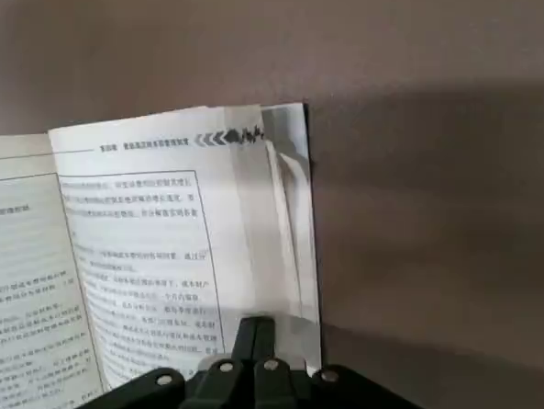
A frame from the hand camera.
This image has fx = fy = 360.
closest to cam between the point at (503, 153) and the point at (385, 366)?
the point at (503, 153)

